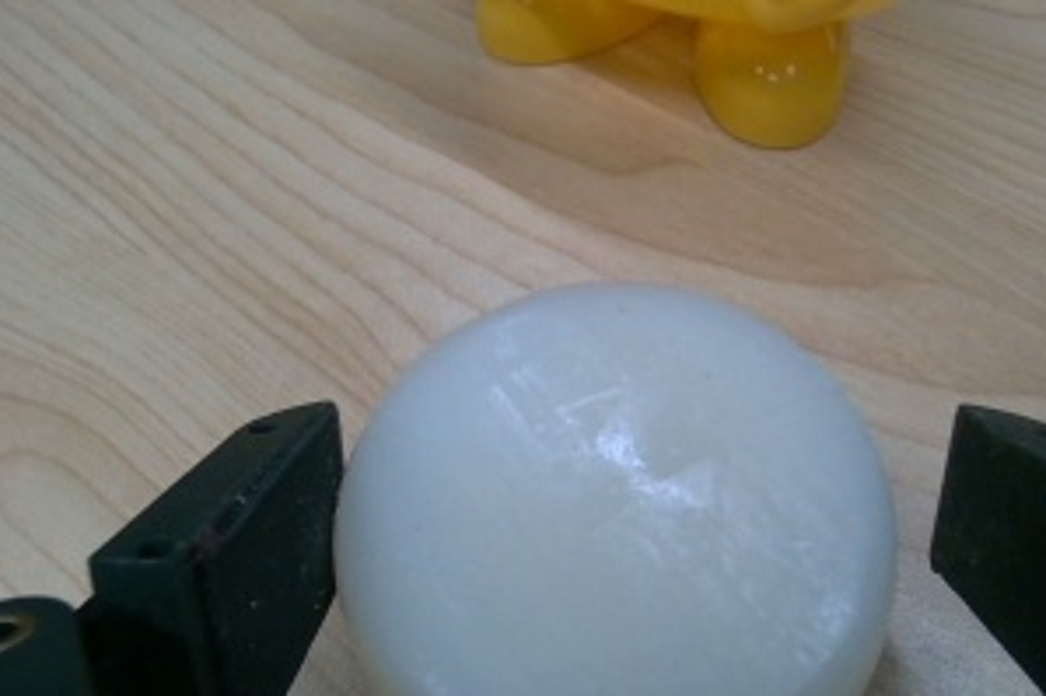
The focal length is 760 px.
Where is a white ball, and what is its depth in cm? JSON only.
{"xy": [613, 550], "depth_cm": 8.2}
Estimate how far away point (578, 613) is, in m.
0.080
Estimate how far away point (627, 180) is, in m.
0.157
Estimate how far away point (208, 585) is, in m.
0.062
